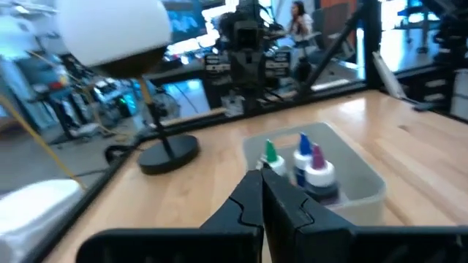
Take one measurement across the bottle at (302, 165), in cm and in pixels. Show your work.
True span ≈ 6.2 cm
Edge pixels: (302, 133), (302, 186)
Apparent span = 186 - 133 = 53 px
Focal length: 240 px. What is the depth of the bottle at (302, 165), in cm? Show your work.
Depth = focal length * true span / apparent span = 240 * 6.2 / 53 = 28.1 cm
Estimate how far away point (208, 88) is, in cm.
114.6
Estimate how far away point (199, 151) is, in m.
0.59
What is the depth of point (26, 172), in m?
3.20
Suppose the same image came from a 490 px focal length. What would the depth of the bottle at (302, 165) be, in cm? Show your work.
Depth = focal length * true span / apparent span = 490 * 6.2 / 53 = 57.3 cm
